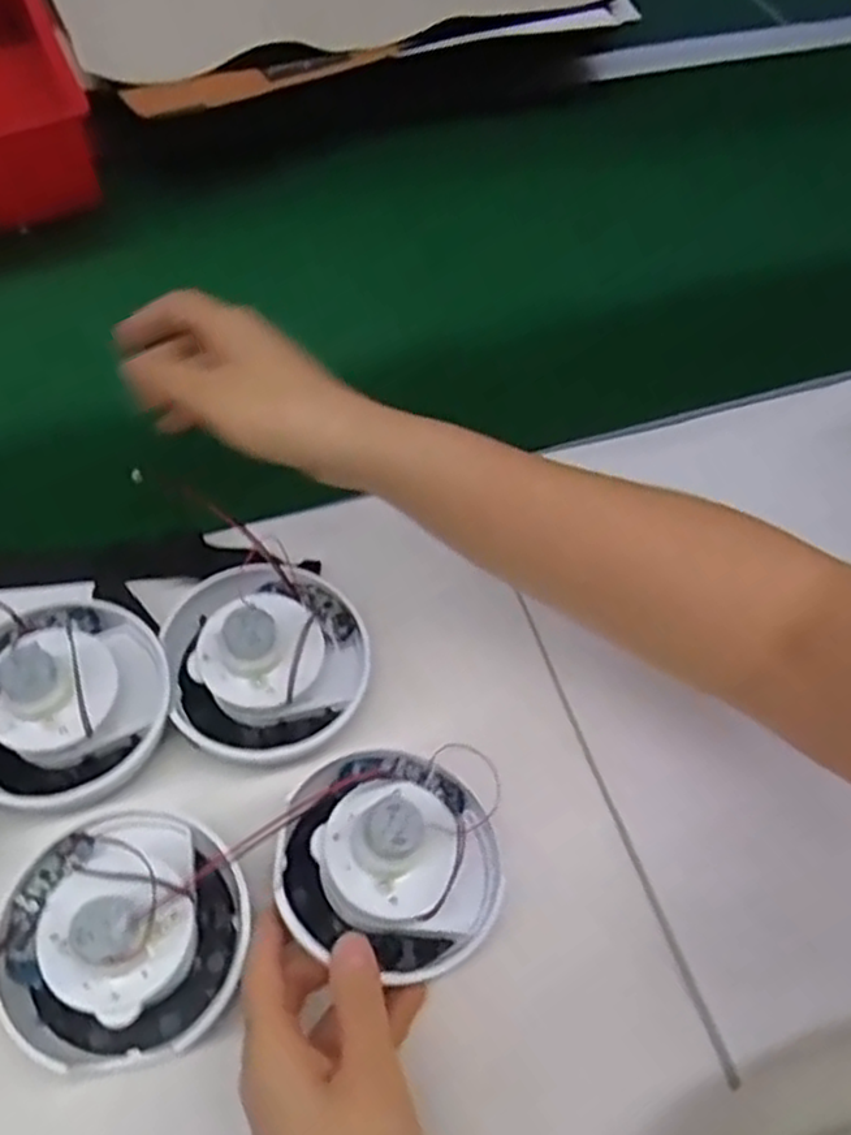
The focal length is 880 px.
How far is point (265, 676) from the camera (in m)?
0.423
